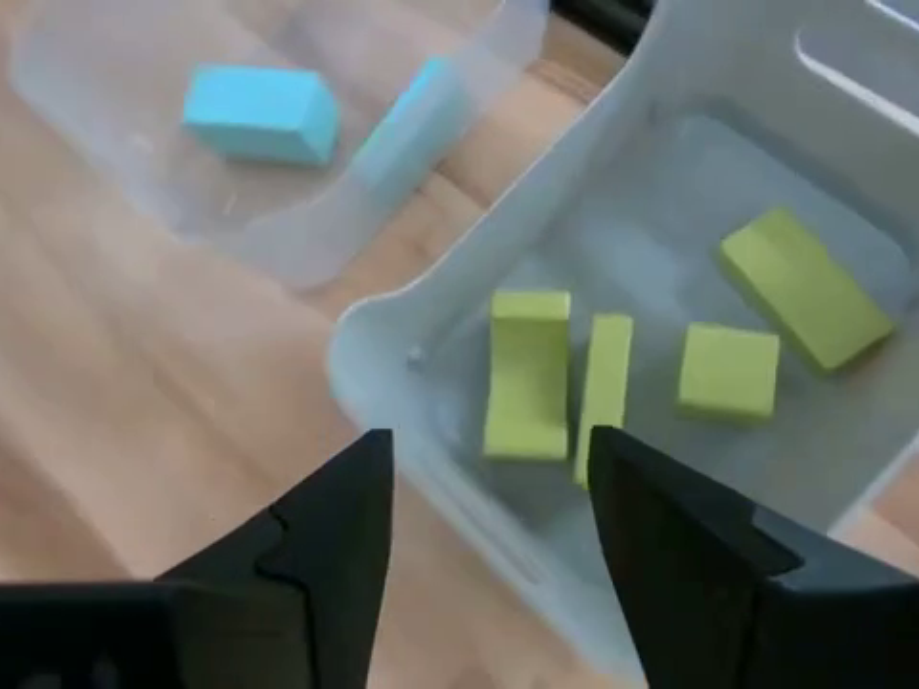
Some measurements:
<question>In image terms, which way, left or right, should the gripper shift to go from the light blue block at (261, 111) over to the small lime green cube at (728, 370)?</question>
<answer>Right.</answer>
<question>After a quarter turn to the left, which edge would the small lime green cube at (728, 370) be closer to, the top or bottom?</question>
<answer>Top.</answer>
<question>To slide the light blue block at (261, 111) toward the centre of the photo, which side of it should you push on, left or right?</question>
<answer>Left.</answer>
